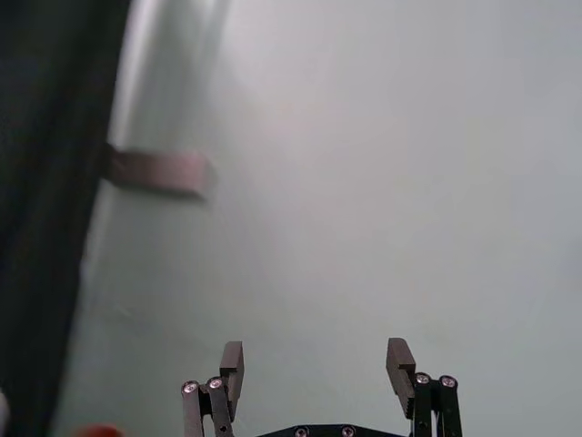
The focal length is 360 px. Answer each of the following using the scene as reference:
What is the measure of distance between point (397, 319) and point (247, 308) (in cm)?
29.7

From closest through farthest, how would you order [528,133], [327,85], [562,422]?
[562,422]
[528,133]
[327,85]

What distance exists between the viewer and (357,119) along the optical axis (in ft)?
2.444

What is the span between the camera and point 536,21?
688 mm

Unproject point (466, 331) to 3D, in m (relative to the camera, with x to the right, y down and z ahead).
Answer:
(0.308, 0.196, 0.622)

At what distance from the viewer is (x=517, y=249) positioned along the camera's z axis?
622 mm

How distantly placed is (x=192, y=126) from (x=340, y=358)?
613 mm

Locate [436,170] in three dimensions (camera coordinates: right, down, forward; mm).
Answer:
(280, -93, 684)

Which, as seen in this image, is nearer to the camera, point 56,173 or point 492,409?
point 492,409

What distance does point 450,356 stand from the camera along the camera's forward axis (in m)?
0.622

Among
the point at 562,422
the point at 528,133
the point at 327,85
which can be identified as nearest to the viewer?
the point at 562,422

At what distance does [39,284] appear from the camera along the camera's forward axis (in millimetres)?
783

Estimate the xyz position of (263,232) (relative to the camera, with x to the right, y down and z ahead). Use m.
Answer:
(-0.057, 0.028, 0.758)

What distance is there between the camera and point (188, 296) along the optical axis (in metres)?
0.781

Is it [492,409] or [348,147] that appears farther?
[348,147]

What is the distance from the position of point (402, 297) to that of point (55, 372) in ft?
2.516

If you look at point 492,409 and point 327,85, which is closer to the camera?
point 492,409

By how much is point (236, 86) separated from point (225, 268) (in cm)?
42.1

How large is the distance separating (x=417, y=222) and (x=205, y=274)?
453 millimetres

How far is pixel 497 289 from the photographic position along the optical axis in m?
0.619

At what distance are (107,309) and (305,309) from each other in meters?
0.475

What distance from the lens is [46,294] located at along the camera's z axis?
79.0cm

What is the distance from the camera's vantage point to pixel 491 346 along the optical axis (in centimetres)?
60.7
